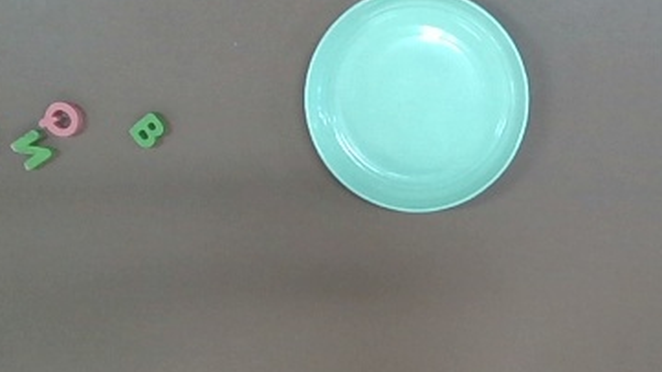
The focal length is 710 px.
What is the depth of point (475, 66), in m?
0.639
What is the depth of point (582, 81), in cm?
64.2
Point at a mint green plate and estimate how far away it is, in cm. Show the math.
Position in the image: (417, 85)
Opposite edges: (305, 99), (527, 99)
Size in pixels = 527 - 305 = 222 px
True size ≈ 19.7 cm
Distance from the camera = focal length × true size / size in pixels = 710 × 19.7 / 222 = 63.0 cm
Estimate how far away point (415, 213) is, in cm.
67.6
